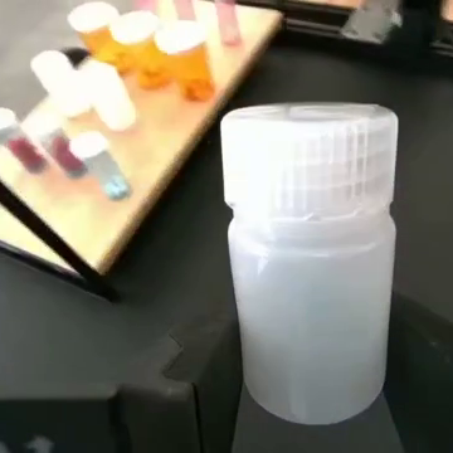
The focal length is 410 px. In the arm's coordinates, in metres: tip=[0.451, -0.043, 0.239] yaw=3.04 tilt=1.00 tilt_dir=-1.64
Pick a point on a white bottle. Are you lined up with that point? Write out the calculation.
White bottle: pixel (308, 257)
Spot straight below the gripper: (309, 301)
Offset right in the image ≈ -0.001 m
Offset up in the image ≈ -0.010 m (as if seen from straight overhead; perspective puts the point's pixel above the landing spot)
Image right, in the arm's axes = (cos(yaw), sin(yaw)) = (cos(3.04), sin(3.04)) = (-0.995, 0.101)
Image up, in the arm's axes = (-sin(yaw), cos(yaw)) = (-0.101, -0.995)
Move = offset right × image right + offset up × image up = -0.001 × (-0.995, 0.101) + (-0.010) × (-0.101, -0.995) = (0.002, 0.010) m
Goal = tip + move = (0.451, -0.043) + (0.002, 0.010) = (0.453, -0.033) m
Length of the move = √(0.002² + 0.010²) = 0.010 m
Lined up (within 0.02 m)? 0.010 < 0.02, so yes
